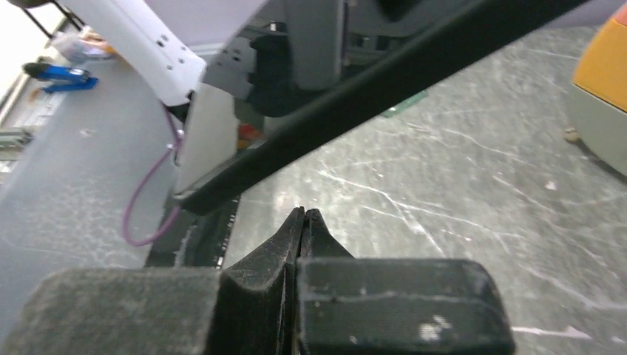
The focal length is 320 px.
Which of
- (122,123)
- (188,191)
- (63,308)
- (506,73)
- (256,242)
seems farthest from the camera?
(122,123)

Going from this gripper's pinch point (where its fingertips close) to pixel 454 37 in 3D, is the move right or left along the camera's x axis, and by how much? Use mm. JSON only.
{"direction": "right", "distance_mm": 29}

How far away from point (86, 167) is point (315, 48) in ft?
2.209

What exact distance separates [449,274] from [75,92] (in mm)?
924

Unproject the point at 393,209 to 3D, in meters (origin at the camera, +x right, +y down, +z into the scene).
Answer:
(0.102, 0.046, 0.442)

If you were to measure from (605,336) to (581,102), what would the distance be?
0.262 m

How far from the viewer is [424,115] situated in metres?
0.516

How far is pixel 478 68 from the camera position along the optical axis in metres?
0.550

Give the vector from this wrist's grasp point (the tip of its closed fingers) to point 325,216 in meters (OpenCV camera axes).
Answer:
(0.015, 0.038, 0.306)

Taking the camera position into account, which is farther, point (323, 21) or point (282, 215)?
point (282, 215)

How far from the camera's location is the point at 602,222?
1.262 ft

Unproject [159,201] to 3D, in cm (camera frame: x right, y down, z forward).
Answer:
(-25.9, 4.1, 51.7)

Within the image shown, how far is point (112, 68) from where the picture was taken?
0.751 meters

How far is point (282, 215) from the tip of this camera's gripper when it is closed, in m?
0.324

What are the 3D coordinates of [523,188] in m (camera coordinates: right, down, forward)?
(0.271, 0.017, 0.424)

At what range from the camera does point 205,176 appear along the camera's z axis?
102 millimetres

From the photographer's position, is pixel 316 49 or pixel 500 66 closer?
pixel 316 49

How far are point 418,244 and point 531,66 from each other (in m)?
0.374

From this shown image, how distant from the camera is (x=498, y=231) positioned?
401 mm

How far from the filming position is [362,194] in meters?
0.463

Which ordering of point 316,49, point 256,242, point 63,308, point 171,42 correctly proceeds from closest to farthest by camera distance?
point 63,308
point 316,49
point 171,42
point 256,242

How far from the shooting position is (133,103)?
66.6 centimetres

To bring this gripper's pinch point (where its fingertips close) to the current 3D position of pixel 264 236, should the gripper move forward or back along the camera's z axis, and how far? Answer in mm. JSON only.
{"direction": "forward", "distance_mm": 306}

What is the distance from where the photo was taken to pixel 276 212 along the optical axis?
0.472 m

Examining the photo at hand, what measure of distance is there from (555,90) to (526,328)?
602 mm

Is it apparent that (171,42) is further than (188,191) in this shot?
Yes

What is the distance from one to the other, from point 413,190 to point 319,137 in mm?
400
